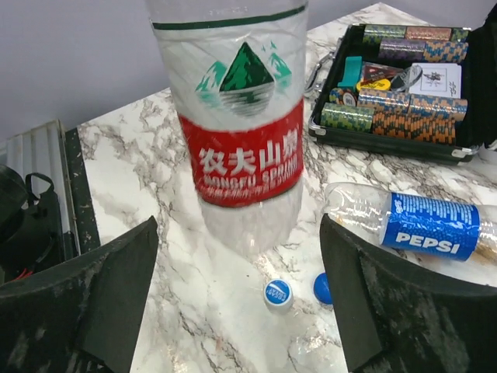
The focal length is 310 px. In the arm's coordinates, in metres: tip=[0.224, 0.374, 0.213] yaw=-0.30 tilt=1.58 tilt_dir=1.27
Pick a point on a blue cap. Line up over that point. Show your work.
Blue cap: pixel (321, 287)
Where the gripper would land: (269, 337)
Error right in the image: about 0.055 m
Error up in the image: about 0.041 m
Image right, in the arm's axes = (cos(yaw), sin(yaw)) = (cos(-0.30), sin(-0.30)) = (0.955, -0.296)
Image up, in the arm's axes = (-sin(yaw), cos(yaw)) = (0.296, 0.955)
Move = error right * image right + error up * image up = 0.055 * (0.955, -0.296) + 0.041 * (0.296, 0.955) = (0.065, 0.023) m
Goal = tip + move = (0.224, 0.374) + (0.065, 0.023) = (0.289, 0.397) m
Length of the move = sqrt(0.065^2 + 0.023^2) = 0.069 m
Lined up to begin with (within 0.02 m)? 0.069 >= 0.02, so no
